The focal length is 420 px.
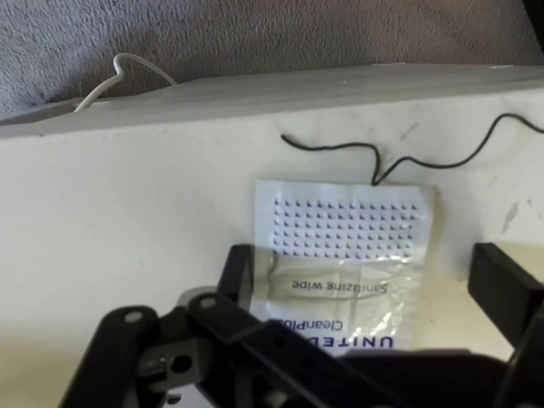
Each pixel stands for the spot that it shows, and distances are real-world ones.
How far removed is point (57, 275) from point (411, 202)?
134 mm

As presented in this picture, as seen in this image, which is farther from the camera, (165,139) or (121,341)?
(165,139)

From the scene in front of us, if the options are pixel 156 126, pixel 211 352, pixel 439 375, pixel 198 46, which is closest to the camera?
pixel 439 375

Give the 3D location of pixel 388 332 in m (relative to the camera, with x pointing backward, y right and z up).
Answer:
(-0.165, 0.047, -0.052)

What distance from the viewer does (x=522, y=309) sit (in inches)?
4.94

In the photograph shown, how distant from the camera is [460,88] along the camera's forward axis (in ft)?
0.488

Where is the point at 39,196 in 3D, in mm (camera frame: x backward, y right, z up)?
(-148, -81, 3)

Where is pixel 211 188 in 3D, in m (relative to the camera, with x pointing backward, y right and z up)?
(-0.147, -0.021, 0.005)

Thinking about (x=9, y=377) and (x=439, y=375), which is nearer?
(x=439, y=375)

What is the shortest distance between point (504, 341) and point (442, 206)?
70 mm

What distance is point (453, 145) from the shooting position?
14.2 cm

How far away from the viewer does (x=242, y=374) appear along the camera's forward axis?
0.094m

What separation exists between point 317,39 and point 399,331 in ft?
2.241

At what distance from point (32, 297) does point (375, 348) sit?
13.6cm

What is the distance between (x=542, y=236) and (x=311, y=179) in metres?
0.091

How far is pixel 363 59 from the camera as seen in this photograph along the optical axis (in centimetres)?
76.4

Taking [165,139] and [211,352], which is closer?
[211,352]

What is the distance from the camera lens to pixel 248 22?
73.9 cm

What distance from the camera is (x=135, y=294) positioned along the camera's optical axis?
0.532 ft

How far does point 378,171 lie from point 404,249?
3.2 centimetres

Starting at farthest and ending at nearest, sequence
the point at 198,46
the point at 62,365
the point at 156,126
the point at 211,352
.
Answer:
1. the point at 198,46
2. the point at 62,365
3. the point at 156,126
4. the point at 211,352

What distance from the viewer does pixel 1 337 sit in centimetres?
16.9

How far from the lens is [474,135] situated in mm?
141
